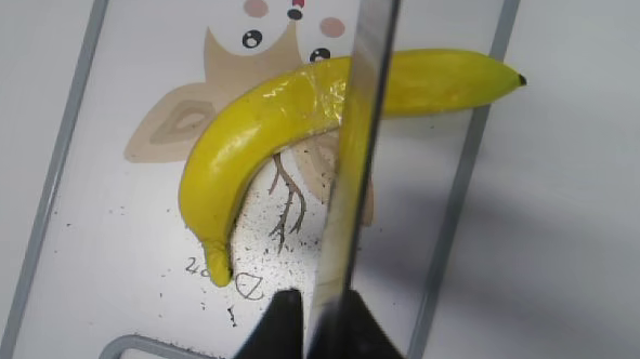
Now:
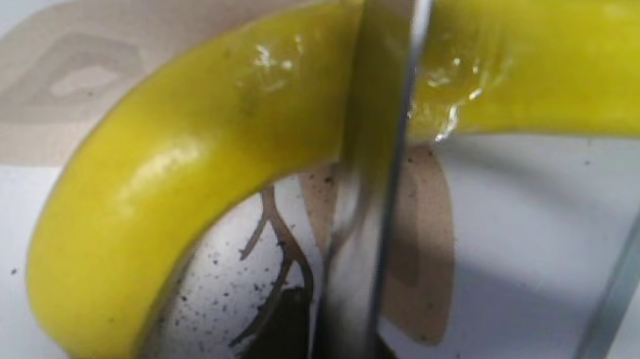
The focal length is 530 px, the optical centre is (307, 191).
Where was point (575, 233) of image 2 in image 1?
[433, 163]
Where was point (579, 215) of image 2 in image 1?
[434, 154]
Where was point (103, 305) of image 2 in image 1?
[211, 209]
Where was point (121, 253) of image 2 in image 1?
[216, 185]
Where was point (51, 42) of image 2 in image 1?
[175, 106]
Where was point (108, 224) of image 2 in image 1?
[210, 174]
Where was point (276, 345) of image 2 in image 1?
on the gripper
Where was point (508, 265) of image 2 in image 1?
[400, 183]
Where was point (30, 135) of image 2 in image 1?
[170, 148]
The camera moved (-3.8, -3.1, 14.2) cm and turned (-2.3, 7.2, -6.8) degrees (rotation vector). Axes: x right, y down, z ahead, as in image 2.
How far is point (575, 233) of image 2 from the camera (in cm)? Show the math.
Match in image 1: (433, 163)
Lens distortion: small
With the camera's turn undone = (433, 163) rotated by (2.3, -7.2, 6.8) degrees = (368, 153)
Shift in x = 368 - 575 = -207 px
Pixels from centre = 368 - 307 = 61 px
Depth = (focal length · move right - pixels from centre · move ahead) / shift = (530 · (-3.8) - 61 · 14.2) / (-207) = (-2014 - 866.2) / (-207) = -2880.2 / (-207) = 13.9 cm
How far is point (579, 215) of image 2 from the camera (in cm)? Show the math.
Match in image 1: (434, 154)
Lens distortion: small
With the camera's turn undone = (434, 154) rotated by (2.3, -7.2, 6.8) degrees = (370, 145)
Shift in x = 370 - 579 = -209 px
Pixels from centre = 370 - 307 = 63 px
Depth = (focal length · move right - pixels from centre · move ahead) / shift = (530 · (-3.8) - 63 · 14.2) / (-209) = (-2014 - 894.6) / (-209) = -2908.6 / (-209) = 13.9 cm
